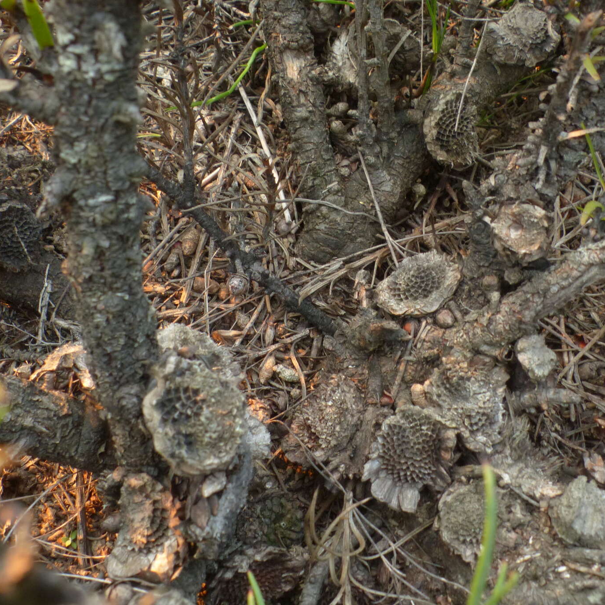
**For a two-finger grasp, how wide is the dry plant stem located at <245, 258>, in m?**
Approximately 0.004 metres.

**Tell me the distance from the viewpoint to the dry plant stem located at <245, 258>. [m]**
Approximately 0.190 metres.

